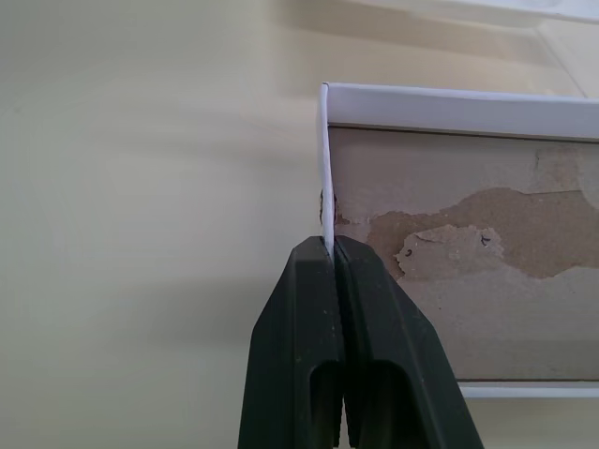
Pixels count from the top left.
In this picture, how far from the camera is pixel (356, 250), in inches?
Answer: Maybe 3.2in.
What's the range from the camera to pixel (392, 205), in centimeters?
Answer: It's roughly 11.8cm from the lens.
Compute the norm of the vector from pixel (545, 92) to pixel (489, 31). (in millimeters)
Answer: Just about 62mm.
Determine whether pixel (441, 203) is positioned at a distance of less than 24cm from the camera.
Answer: yes
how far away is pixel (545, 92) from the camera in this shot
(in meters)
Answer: The depth is 0.189m.
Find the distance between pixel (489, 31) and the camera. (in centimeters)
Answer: Looks like 22.4cm.
